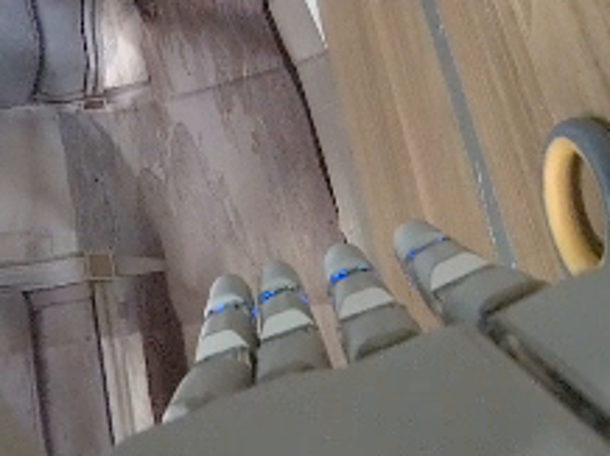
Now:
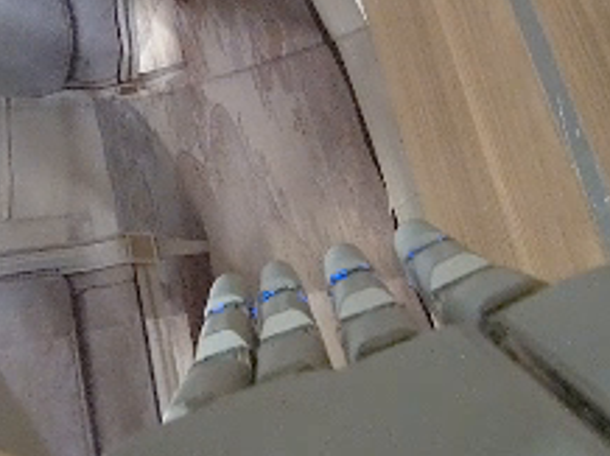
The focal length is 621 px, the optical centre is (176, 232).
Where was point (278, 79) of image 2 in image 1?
[239, 101]
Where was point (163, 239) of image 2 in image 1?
[122, 257]
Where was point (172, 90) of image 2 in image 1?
[135, 107]
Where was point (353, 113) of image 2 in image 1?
[310, 137]
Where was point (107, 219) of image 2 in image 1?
[67, 237]
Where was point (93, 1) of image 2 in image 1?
[60, 15]
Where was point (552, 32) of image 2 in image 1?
[473, 104]
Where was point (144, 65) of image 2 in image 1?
[108, 81]
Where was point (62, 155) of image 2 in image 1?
[25, 170]
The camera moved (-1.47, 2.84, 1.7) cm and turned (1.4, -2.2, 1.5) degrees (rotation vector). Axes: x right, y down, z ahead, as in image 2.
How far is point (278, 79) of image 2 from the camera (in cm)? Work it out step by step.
Match in image 1: (239, 101)
Lens distortion: small, but non-square pixels can throw off triangulation
Depth ≈ 60.3 cm
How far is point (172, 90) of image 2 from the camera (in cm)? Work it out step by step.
Match in image 1: (135, 107)
Lens distortion: small, but non-square pixels can throw off triangulation
Depth ≈ 62.4 cm
